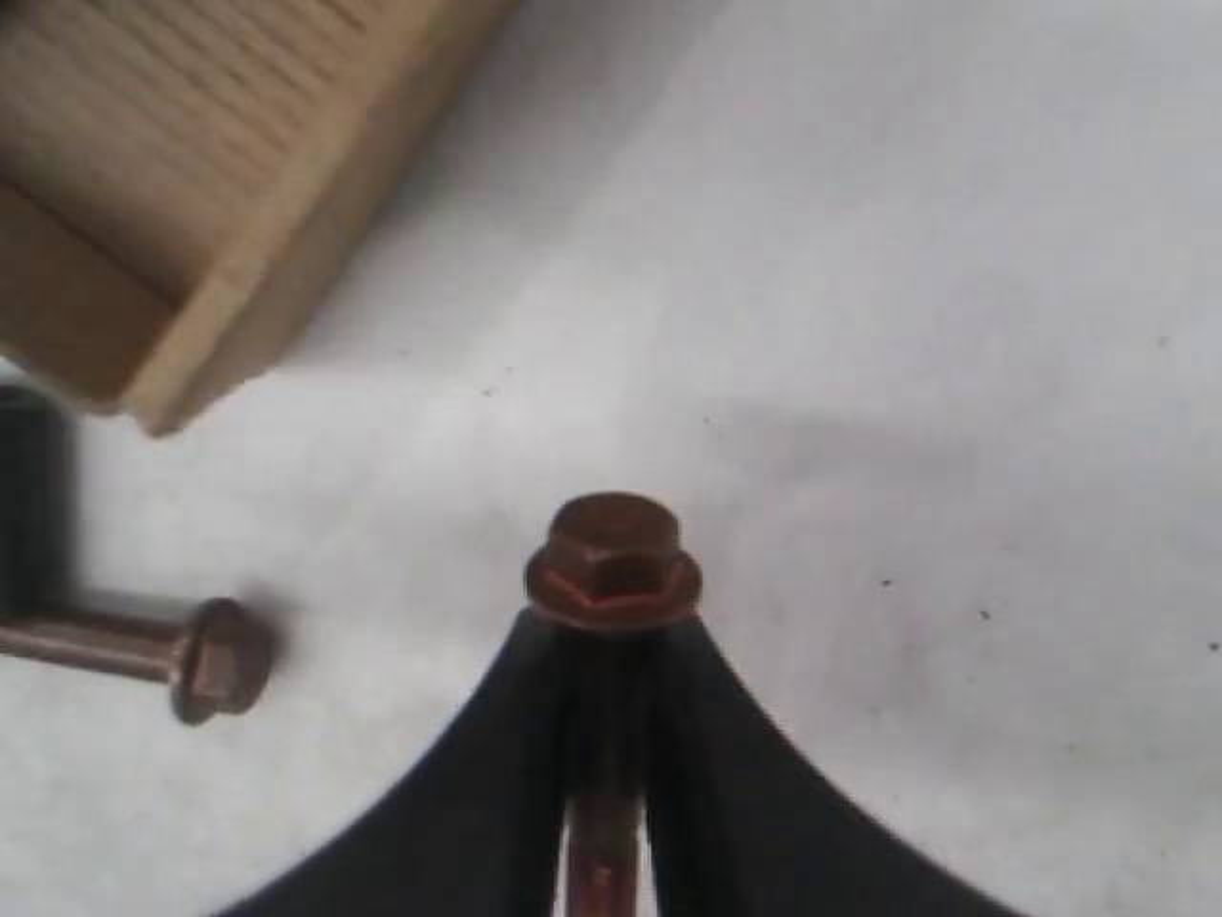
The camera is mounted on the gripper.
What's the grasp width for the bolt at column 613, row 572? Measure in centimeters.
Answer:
About 1.9 cm
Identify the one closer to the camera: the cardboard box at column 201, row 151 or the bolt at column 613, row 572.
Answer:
The bolt
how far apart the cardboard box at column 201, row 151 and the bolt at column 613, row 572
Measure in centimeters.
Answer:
About 9.4 cm
